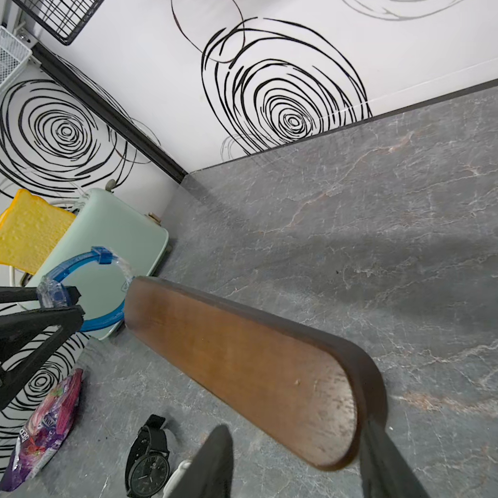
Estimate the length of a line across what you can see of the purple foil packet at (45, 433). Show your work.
Real span: about 7.0 cm
Endpoints: (28, 420), (60, 445)
Span in pixels = sqrt((60 - 28)^2 + (445 - 420)^2) = 41 px
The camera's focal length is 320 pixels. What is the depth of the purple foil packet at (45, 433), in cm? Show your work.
Depth = focal length * real span / span in pixels = 320 * 7.0 / 41 = 54.6 cm
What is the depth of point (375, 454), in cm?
8.1
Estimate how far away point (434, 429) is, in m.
0.23
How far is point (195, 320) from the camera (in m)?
0.19
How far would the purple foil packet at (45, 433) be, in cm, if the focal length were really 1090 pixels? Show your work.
Depth = focal length * real span / span in pixels = 1090 * 7.0 / 41 = 186.1 cm
